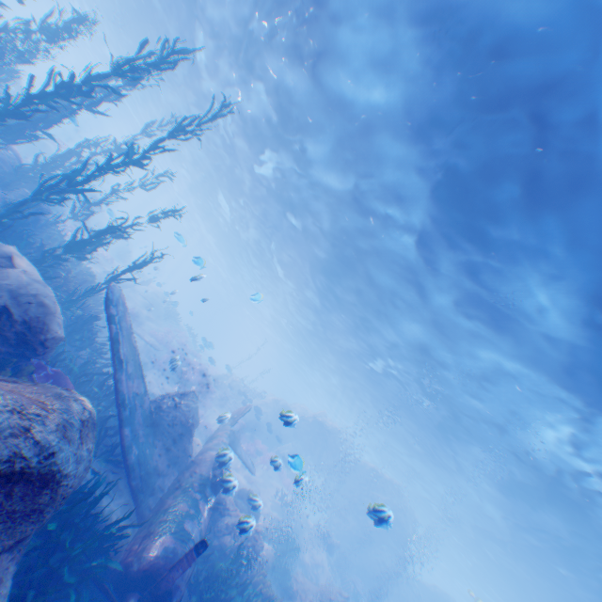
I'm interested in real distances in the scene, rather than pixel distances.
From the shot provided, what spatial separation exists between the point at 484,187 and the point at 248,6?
12.2 m

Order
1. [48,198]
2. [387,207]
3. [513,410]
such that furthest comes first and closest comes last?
[513,410], [387,207], [48,198]

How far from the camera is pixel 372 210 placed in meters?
13.6

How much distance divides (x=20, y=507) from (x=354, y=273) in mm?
16528

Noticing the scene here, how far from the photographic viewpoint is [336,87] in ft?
37.0

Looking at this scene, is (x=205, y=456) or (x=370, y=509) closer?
(x=370, y=509)

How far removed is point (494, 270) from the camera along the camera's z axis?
10.4m

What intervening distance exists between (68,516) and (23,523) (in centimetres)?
231

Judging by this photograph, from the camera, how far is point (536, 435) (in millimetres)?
13445

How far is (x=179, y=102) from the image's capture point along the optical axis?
2484cm

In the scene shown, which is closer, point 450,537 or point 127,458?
point 127,458

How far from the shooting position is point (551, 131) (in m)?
7.07

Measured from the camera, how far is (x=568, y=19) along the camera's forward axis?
5898 mm

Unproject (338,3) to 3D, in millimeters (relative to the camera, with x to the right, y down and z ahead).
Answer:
(1158, -9280, 9383)

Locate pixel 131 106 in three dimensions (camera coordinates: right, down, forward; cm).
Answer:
(-2196, -2513, 3894)

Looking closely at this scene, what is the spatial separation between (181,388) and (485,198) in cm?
2229

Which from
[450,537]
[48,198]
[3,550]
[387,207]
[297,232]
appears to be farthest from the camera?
[450,537]

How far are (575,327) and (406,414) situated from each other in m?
17.1

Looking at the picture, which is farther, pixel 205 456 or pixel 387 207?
pixel 387 207

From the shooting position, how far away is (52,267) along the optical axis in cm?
872

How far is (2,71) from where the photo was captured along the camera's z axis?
11.9 m

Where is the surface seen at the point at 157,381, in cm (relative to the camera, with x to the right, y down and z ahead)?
(-1018, 571, 2136)

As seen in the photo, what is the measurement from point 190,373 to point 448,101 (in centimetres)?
2378
